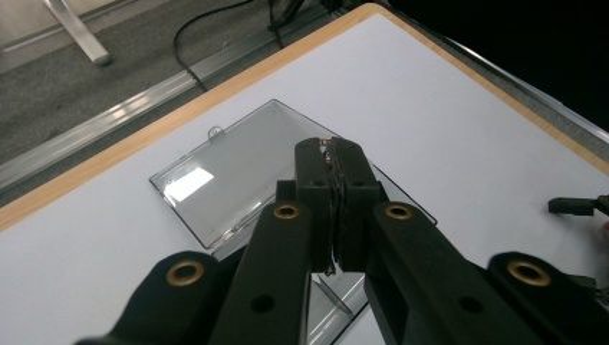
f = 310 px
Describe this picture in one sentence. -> A black gripper with its jaws together is held over an open, clear plastic case on a white table with a wood-coloured edge.
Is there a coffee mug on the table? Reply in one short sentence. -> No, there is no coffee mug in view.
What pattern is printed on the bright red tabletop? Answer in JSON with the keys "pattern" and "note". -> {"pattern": null, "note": "The tabletop is not bright red; it is plain white, with no printed pattern visible."}
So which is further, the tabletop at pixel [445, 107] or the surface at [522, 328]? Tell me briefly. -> The tabletop at pixel [445, 107] is further.
